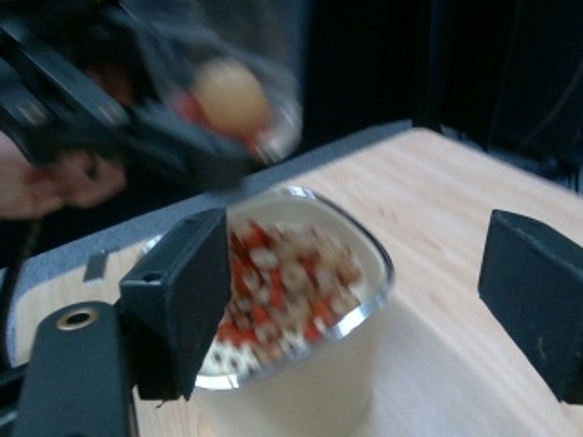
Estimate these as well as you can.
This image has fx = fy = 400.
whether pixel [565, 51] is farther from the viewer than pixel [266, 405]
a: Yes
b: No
a

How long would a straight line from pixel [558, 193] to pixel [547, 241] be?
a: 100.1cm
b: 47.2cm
b

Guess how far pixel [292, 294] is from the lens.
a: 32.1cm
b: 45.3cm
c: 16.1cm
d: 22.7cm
d

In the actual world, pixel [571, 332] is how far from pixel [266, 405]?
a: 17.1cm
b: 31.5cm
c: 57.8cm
a

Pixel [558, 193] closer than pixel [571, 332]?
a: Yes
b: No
b

